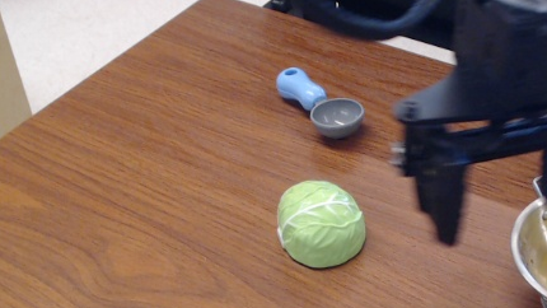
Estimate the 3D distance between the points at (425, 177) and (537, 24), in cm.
7.1
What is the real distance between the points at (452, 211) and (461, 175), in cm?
1.9
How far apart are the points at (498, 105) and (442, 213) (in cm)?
4.9
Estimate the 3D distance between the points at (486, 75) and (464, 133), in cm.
2.6
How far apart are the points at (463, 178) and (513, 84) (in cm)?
4.1
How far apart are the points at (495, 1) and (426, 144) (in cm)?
5.8
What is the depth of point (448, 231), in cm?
31.6
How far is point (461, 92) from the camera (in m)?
0.290
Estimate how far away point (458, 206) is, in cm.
30.6
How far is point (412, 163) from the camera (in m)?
0.294
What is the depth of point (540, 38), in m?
0.262
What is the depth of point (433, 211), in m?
0.306
